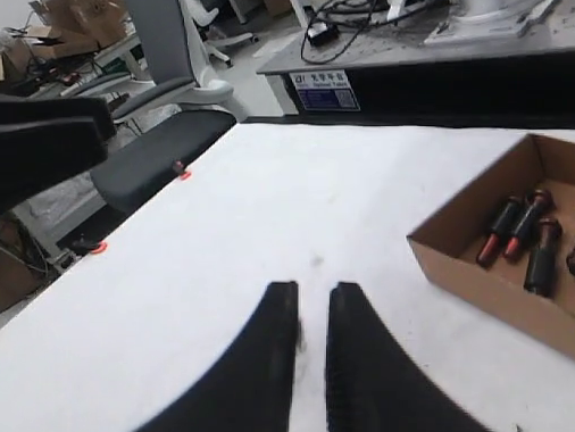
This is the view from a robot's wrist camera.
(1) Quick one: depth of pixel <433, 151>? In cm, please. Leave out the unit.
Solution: 60.5
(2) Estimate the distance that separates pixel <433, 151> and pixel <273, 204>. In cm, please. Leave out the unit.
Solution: 20.4
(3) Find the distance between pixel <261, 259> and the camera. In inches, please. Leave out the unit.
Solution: 23.9
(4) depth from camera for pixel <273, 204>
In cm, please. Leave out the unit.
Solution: 68.4
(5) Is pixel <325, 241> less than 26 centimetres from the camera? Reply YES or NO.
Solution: NO
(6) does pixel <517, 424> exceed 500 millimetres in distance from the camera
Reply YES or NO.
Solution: NO
